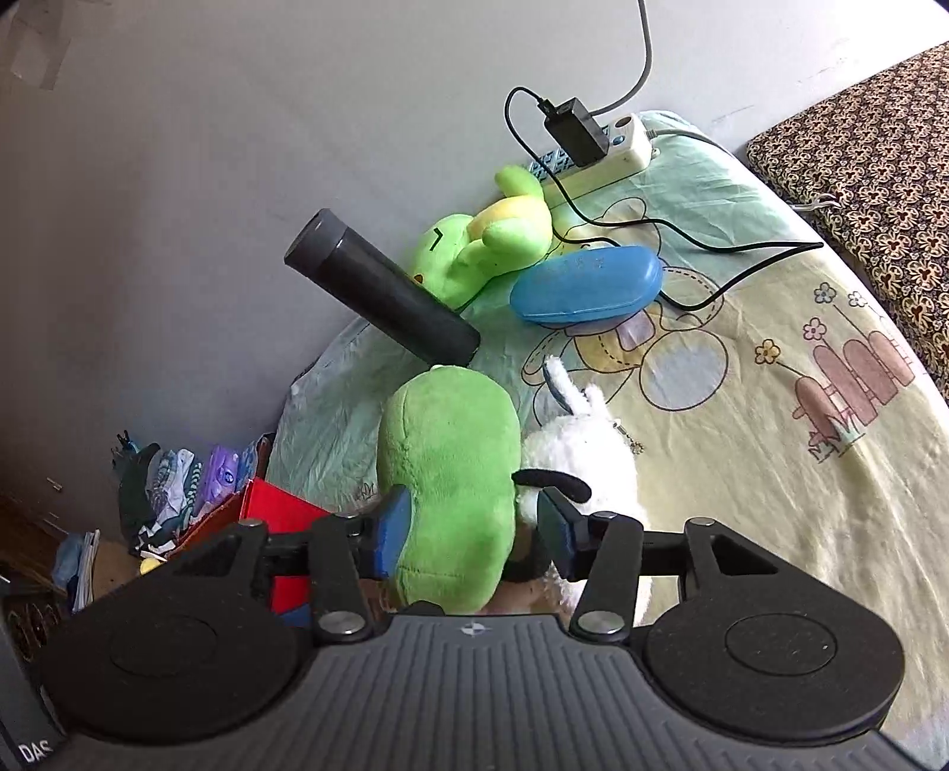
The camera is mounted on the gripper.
Reading the photo left to right like a line of English text, do you come to the red box at (278, 516) after or before the photo's centre?
before
Would taping a card over the right half of the image leave the red box at (278, 516) mostly uncovered?
yes
With x increasing toward the image's left edge, which of the black flask or the power strip has the larger x?
the black flask
If this image were mirrored left-to-right, would the black flask then be to the left or right of the power strip?
right
